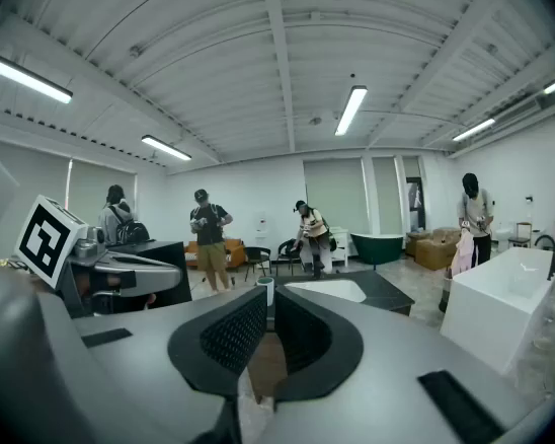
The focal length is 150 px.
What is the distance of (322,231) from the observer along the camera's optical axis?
254.6 cm

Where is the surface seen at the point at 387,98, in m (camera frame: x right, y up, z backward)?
(1.822, 1.967, -1.745)

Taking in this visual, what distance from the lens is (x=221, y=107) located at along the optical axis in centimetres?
191.9

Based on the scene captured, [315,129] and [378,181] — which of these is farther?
[378,181]

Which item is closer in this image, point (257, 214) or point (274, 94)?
point (274, 94)

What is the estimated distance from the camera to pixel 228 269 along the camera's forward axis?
3.435m

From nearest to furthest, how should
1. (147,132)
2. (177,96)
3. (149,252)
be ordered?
1. (149,252)
2. (177,96)
3. (147,132)

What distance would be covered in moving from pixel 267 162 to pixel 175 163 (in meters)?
2.706

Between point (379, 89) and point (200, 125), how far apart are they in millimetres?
3011

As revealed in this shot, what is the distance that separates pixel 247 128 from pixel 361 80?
206.8 cm

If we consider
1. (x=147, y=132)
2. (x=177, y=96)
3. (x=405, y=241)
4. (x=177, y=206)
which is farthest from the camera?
(x=177, y=206)

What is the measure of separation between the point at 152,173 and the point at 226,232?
271.2 cm

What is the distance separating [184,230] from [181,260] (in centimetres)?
359.8

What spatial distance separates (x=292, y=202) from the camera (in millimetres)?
3656

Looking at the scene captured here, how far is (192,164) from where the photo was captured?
12.326 feet

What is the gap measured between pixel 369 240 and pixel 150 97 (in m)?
4.424

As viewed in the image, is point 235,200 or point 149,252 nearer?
point 149,252

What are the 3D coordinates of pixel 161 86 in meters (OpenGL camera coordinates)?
(-1.466, 1.681, -1.216)

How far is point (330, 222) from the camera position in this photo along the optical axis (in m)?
3.717

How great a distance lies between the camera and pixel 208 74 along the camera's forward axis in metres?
1.256

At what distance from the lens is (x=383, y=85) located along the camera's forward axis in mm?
1477

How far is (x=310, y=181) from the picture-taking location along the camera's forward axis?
3.716 meters

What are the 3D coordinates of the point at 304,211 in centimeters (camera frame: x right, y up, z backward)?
(44.8, 17.4, -253.2)
